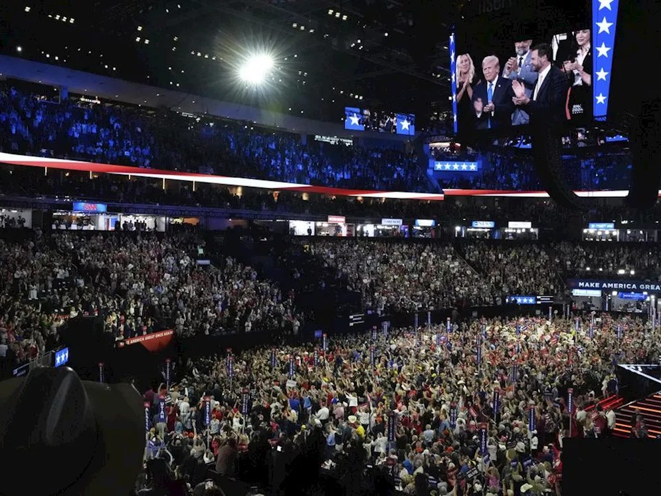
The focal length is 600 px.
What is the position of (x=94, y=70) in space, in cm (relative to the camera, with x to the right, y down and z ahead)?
(-1120, -840, 2832)

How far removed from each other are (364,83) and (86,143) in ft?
59.9

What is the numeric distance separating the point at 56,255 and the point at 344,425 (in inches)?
654

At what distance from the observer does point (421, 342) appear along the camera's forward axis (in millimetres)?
24745

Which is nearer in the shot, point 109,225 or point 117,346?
point 117,346

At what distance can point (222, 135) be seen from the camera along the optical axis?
34.1 m

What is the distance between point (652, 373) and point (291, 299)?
15.8 m

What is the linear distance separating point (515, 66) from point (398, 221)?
3262 cm

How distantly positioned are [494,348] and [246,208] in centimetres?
1843

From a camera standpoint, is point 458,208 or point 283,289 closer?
point 283,289

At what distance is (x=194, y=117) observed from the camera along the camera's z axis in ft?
120

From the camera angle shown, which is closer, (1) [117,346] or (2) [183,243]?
(1) [117,346]

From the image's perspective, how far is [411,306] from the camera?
34.4 m

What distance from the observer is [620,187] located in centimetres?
4394

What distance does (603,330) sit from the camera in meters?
29.1

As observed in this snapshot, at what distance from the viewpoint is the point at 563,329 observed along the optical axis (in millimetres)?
29626

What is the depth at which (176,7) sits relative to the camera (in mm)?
24326

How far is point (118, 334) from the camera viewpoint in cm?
1917

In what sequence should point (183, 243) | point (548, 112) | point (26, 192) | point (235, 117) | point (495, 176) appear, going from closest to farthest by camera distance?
point (548, 112) → point (26, 192) → point (183, 243) → point (235, 117) → point (495, 176)

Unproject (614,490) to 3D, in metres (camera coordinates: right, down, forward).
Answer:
(1.66, 1.42, 3.60)

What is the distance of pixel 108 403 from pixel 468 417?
12923 mm

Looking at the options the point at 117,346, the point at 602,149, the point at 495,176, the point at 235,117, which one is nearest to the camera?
the point at 602,149

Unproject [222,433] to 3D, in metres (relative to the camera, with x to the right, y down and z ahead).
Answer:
(-2.03, 3.48, 11.24)
